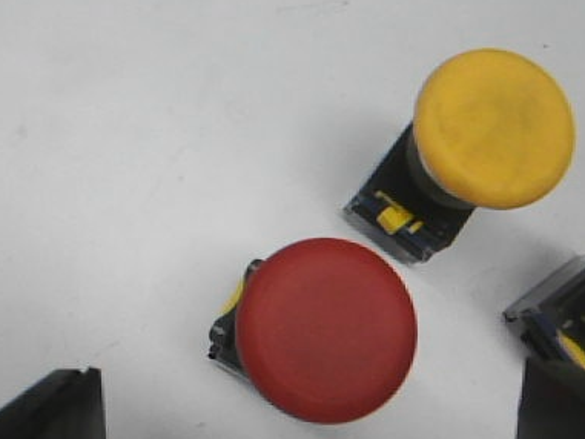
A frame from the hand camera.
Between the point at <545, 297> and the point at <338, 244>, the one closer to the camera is the point at <338, 244>.
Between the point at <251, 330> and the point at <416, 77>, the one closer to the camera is the point at <251, 330>.
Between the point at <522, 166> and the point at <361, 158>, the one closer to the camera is the point at <522, 166>.
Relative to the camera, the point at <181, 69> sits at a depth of 24 centimetres.
